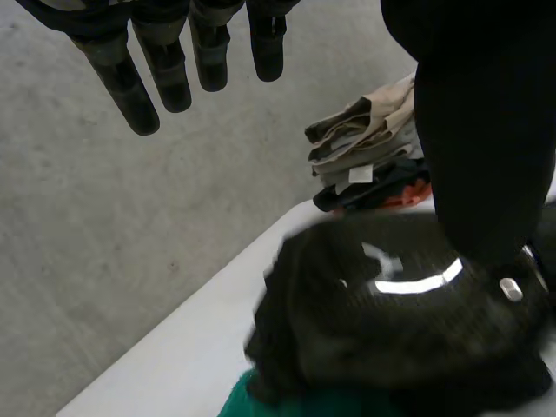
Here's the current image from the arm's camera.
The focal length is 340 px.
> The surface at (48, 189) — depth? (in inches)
22.3
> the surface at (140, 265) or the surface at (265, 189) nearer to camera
surface at (140, 265)
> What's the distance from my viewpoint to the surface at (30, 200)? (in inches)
21.5
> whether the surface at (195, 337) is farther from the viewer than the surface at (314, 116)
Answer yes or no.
no
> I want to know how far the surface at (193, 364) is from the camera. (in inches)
18.6
